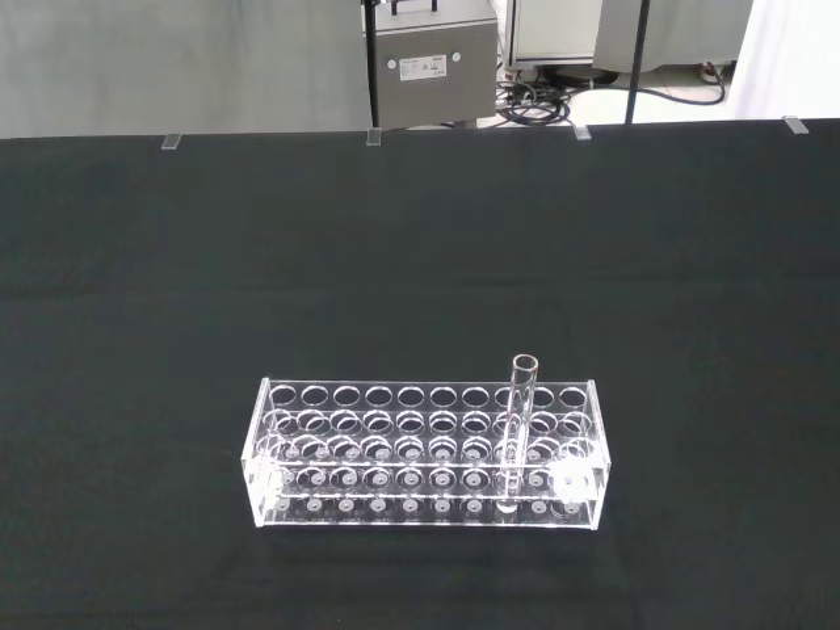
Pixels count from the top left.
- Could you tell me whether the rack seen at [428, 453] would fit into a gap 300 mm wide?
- yes
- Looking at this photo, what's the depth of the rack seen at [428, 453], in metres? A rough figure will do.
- The camera is 0.56 m from the rack seen at [428, 453].
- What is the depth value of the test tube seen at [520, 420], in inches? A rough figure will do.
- Roughly 21 in from the viewpoint.
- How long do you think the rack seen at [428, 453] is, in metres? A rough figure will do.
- 0.25 m, roughly.
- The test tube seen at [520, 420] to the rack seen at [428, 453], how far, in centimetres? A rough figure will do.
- roughly 7 cm
